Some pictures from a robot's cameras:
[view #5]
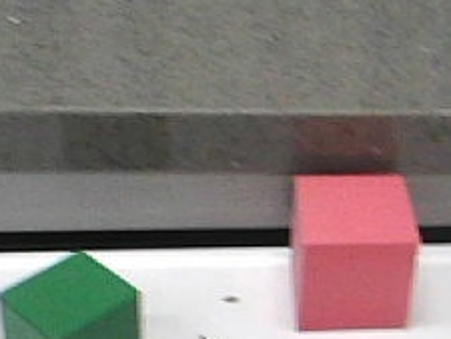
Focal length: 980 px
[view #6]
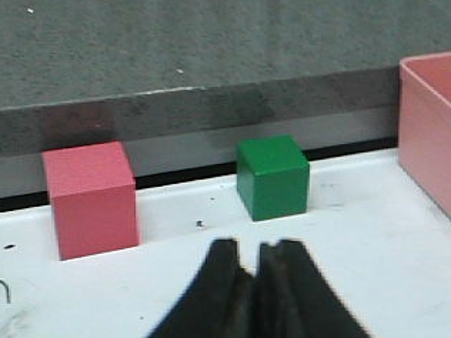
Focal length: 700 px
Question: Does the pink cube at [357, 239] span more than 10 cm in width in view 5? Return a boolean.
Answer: false

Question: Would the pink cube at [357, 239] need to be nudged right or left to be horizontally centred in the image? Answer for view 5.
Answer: left

